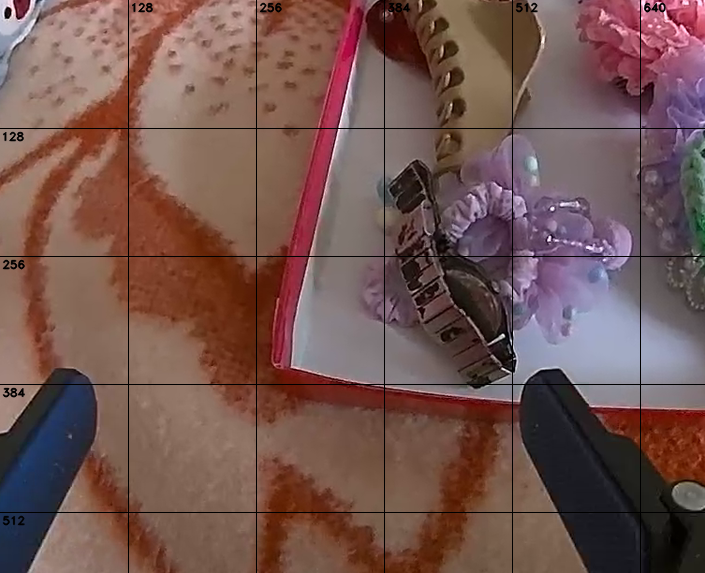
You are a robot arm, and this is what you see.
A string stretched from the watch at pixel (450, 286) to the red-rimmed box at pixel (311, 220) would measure 5.6 cm.
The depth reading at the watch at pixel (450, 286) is 18.2 cm.
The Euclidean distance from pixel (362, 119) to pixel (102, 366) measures 15.2 cm.
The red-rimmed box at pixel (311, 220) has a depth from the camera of 20.4 cm.
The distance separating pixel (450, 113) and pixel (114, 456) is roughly 17.9 cm.
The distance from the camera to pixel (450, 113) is 21.7 cm.
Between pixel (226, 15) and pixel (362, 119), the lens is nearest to pixel (362, 119).
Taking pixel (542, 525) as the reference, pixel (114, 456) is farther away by 3.4 cm.
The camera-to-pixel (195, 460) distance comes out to 17.5 cm.
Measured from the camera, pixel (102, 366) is 20.0 cm away.
